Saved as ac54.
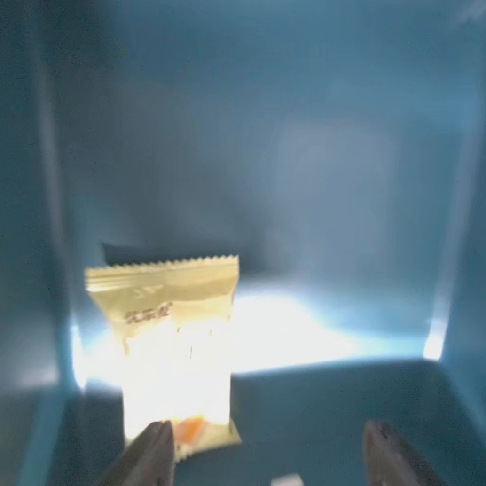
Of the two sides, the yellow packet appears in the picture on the left.
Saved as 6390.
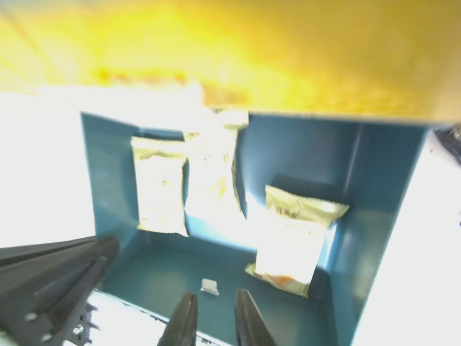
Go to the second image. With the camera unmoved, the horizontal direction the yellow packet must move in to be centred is left.
